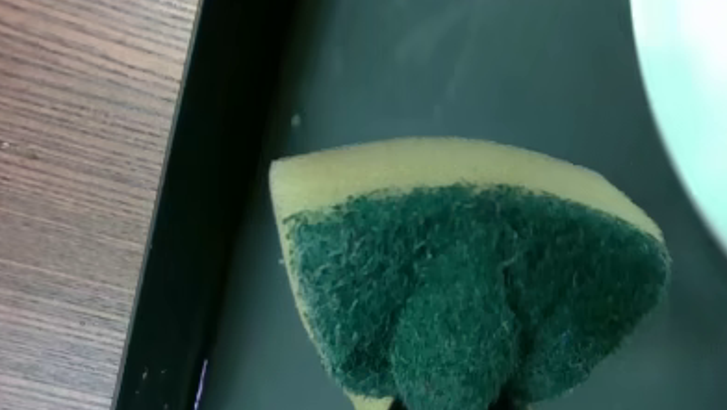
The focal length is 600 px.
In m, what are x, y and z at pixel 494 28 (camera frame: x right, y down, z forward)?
(0.037, -0.049, 0.165)

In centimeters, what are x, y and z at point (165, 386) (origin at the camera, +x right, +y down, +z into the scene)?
(-5.2, 4.9, 17.1)

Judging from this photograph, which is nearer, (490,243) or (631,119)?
(490,243)

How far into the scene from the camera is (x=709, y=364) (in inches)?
6.47

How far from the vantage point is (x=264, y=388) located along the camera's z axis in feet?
0.620

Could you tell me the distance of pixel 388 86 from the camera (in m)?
0.172

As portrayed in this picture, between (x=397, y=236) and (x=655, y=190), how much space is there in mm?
115

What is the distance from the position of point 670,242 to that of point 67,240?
180mm

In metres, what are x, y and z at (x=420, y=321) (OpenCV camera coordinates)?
(0.008, 0.016, 0.081)

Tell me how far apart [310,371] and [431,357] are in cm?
11.3

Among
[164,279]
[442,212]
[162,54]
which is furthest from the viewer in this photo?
[162,54]

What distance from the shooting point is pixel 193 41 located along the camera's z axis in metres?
0.138

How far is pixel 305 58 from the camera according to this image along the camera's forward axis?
0.175 meters

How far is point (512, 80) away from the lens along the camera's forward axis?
6.53 inches

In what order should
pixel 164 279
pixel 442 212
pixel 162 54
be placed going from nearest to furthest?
pixel 442 212
pixel 164 279
pixel 162 54

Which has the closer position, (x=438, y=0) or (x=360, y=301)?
(x=360, y=301)

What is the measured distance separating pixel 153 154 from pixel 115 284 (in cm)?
4.2

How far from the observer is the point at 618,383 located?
170mm

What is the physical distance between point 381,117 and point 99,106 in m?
0.084

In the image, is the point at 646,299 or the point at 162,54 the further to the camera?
the point at 162,54

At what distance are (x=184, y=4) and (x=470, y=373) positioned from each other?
0.146m

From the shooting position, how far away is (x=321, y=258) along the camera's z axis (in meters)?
0.080

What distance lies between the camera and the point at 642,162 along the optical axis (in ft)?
0.531
